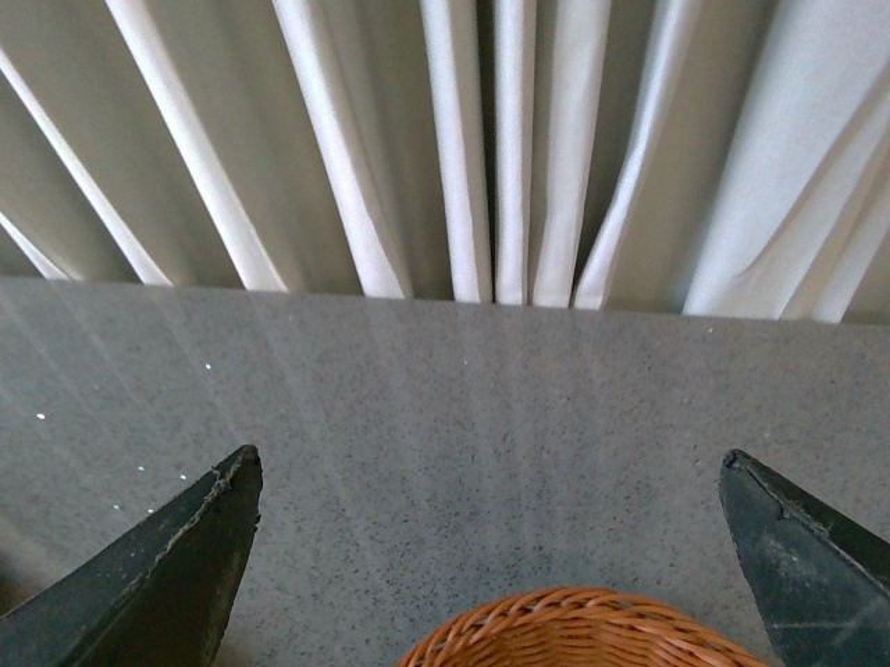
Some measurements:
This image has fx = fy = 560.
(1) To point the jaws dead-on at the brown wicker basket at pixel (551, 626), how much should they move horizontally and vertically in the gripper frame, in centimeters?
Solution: right 4.4 centimetres, down 18.7 centimetres
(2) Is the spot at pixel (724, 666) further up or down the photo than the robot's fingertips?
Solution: down
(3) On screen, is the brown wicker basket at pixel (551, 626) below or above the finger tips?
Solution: below
